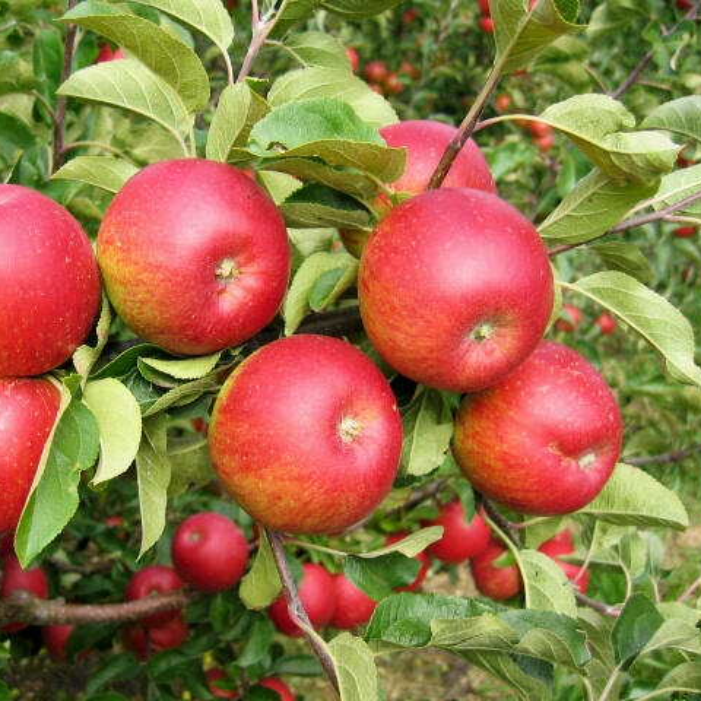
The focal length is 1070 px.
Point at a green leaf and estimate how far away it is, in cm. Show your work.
Position in the image: (57, 478)
Edges: (25, 565), (91, 383)
Span in the image = √((91 − 25)² + (565 − 383)²) = 194 px
Real span ≈ 6.8 cm
Depth = focal length × real span / span in the image = 1070 × 6.8 / 194 = 37.5 cm
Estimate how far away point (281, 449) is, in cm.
40.2
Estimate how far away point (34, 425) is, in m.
0.401
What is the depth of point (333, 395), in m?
0.405
